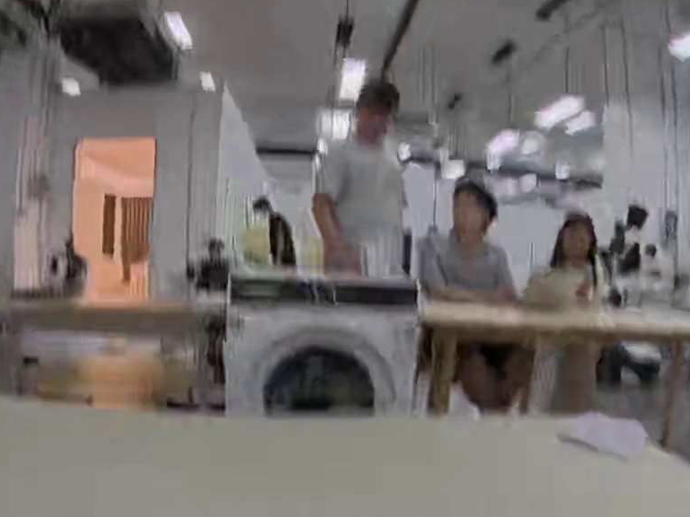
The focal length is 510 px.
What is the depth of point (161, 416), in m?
1.015
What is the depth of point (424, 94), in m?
7.807
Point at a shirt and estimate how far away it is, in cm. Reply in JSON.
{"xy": [358, 176], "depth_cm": 208.0}
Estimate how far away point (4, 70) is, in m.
5.019
